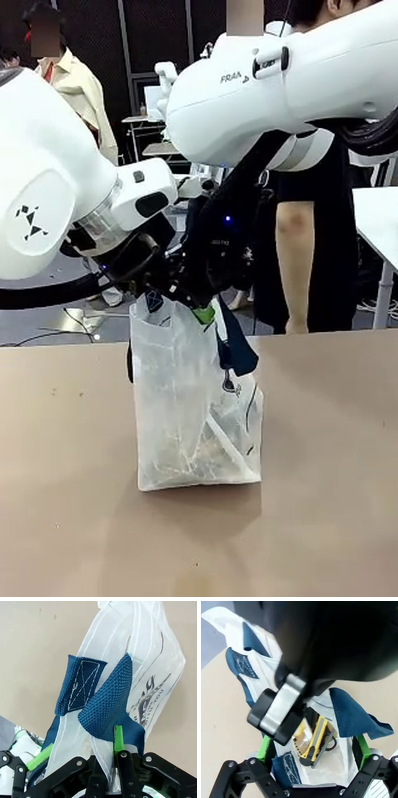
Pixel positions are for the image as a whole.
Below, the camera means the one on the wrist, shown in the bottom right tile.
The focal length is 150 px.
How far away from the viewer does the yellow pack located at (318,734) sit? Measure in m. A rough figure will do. About 0.36 m.
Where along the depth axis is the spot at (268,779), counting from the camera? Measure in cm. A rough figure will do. Close to 8 cm.
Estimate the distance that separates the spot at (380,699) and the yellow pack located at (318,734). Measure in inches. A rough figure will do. About 8 in.
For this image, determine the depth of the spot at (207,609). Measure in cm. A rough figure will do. The spot at (207,609) sits about 151 cm away.
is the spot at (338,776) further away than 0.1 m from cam Yes.
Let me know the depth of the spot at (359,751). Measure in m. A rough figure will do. I'd estimate 0.11 m.
